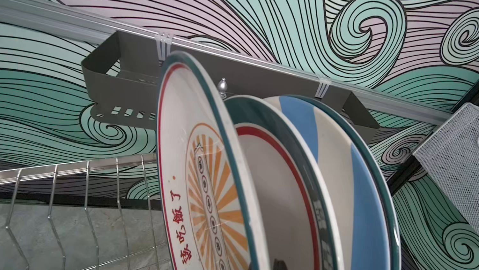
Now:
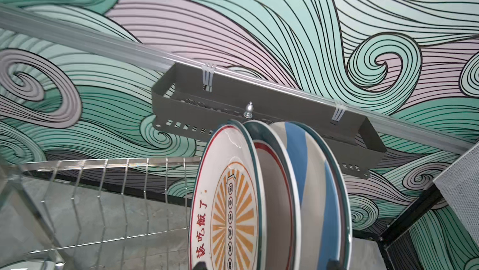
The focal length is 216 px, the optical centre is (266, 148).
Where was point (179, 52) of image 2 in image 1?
[122, 18]
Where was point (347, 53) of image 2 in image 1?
[330, 18]
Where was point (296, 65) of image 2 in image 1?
[272, 34]
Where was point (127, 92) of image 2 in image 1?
[55, 75]
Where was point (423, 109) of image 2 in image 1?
[404, 80]
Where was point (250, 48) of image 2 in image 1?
[217, 13]
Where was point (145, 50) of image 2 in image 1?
[71, 14]
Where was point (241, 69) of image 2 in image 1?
[207, 40]
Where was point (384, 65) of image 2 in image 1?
[369, 31]
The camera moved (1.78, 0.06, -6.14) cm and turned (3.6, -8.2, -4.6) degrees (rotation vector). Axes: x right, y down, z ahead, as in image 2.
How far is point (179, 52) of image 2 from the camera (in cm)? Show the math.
In image 1: (122, 18)
Lens distortion: small, but non-square pixels can throw off triangulation
Depth by eye ≈ 42.5 cm
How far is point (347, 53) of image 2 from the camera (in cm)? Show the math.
In image 1: (330, 18)
Lens distortion: small, but non-square pixels can throw off triangulation
Depth by eye ≈ 42.2 cm
